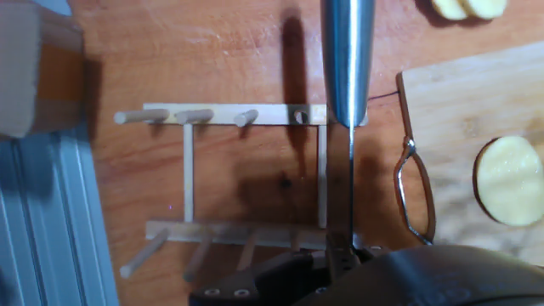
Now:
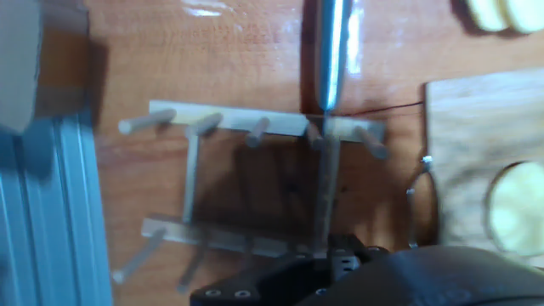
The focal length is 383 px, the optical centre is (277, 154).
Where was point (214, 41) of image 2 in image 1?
[200, 50]
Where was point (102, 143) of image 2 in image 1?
[99, 156]
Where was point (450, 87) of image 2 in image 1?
[423, 73]
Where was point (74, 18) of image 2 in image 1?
[68, 37]
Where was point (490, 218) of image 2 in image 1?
[481, 193]
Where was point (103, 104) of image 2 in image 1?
[99, 118]
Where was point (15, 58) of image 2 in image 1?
[17, 66]
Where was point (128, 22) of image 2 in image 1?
[119, 39]
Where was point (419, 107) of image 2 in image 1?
[396, 96]
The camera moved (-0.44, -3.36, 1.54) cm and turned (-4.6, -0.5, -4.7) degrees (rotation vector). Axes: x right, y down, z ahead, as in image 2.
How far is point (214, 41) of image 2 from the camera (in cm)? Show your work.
Match in image 1: (200, 50)
Lens distortion: small
With the camera's turn undone = (200, 50) rotated by (4.6, 0.5, 4.7) degrees = (212, 10)
Shift in y = 10 - 41 = -31 px
Pixels from centre = 10 - 154 = -144 px
Depth = (focal length · move down - pixels from centre · move ahead) / shift = (383 · (-3.36) - (-144) · 1.54) / (-31) = (-1286.88 - (-221.76)) / (-31) = -1065.12 / (-31) = 34.4 cm
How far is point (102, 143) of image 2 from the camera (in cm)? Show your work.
Match in image 1: (99, 156)
Lens distortion: small
With the camera's turn undone = (99, 156) rotated by (4.6, 0.5, 4.7) degrees = (104, 111)
Shift in y = 111 - 143 = -32 px
Pixels from centre = 111 - 154 = -43 px
Depth = (focal length · move down - pixels from centre · move ahead) / shift = (383 · (-3.36) - (-43) · 1.54) / (-32) = (-1286.88 - (-66.22)) / (-32) = -1220.66 / (-32) = 38.1 cm
